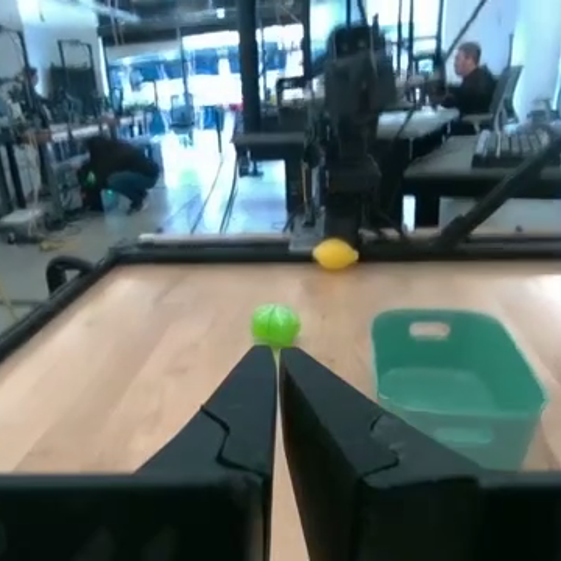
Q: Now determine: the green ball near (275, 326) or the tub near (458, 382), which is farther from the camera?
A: the green ball
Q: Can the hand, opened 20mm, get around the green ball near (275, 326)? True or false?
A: false
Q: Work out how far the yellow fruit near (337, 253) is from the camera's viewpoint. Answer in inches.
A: 27.3in
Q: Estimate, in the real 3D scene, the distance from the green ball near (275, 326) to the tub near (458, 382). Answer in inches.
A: 6.6in
